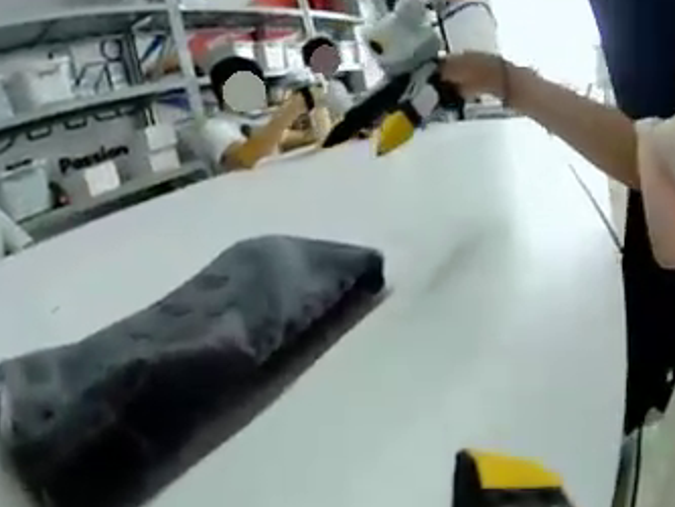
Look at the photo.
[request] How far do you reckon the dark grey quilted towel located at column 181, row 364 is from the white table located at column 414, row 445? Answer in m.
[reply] 0.145 m
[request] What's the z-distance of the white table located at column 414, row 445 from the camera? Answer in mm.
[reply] 223 mm
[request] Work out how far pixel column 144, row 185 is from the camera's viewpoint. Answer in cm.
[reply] 231.3 cm
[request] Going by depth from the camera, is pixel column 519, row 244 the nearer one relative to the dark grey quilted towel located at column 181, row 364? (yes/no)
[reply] No
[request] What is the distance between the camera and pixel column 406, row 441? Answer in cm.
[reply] 22.7 cm
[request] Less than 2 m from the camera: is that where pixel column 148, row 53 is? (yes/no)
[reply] No
